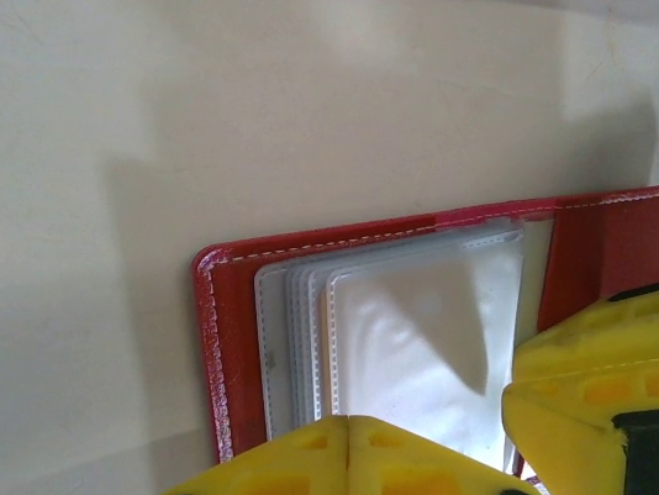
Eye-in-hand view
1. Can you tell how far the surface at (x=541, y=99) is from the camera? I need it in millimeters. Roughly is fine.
128 millimeters
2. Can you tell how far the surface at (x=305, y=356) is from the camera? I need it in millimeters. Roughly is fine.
106 millimeters
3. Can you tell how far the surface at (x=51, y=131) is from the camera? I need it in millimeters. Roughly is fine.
84 millimeters
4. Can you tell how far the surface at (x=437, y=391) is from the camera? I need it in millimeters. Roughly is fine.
124 millimeters
